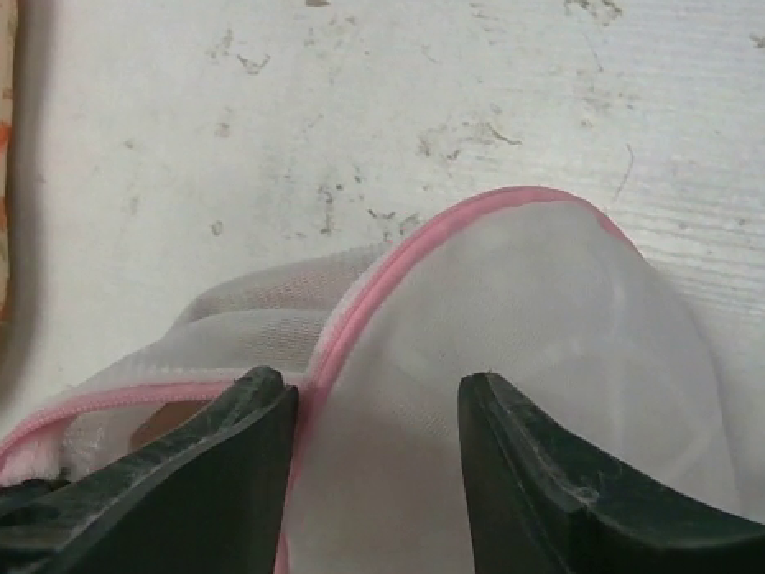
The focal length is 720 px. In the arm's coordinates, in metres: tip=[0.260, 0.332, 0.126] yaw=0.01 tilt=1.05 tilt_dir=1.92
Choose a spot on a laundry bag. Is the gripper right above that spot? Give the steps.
Laundry bag: at (517, 291)
Where the gripper would land: (373, 382)
Gap right in the picture ≈ 0.019 m
Gap up in the picture ≈ 0.021 m
Picture right, in the arm's axes = (cos(yaw), sin(yaw)) = (cos(0.01), sin(0.01)) = (1.000, 0.010)
Picture up, in the arm's axes = (-sin(yaw), cos(yaw)) = (-0.010, 1.000)
Move = gap right × picture right + gap up × picture up = 0.019 × (1.000, 0.010) + 0.021 × (-0.010, 1.000) = (0.019, 0.021) m
Goal = tip + move = (0.260, 0.332) + (0.019, 0.021) = (0.279, 0.353) m
Length of the move = √(0.019² + 0.021²) = 0.028 m
Lined up (within 0.02 m)? 0.028 ≥ 0.02, so no
